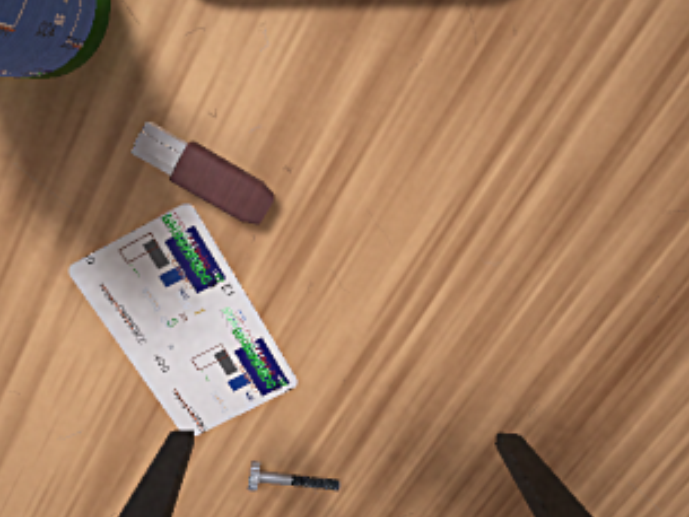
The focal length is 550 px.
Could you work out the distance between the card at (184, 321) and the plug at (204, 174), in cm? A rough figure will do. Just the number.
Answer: 6
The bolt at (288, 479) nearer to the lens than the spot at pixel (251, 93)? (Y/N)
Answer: N
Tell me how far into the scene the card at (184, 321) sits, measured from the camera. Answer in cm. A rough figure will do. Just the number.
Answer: 21
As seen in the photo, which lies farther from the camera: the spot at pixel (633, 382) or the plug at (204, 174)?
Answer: spot at pixel (633, 382)
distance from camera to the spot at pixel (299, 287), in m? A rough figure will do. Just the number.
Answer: 0.21
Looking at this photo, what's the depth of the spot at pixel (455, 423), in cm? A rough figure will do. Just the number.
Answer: 24
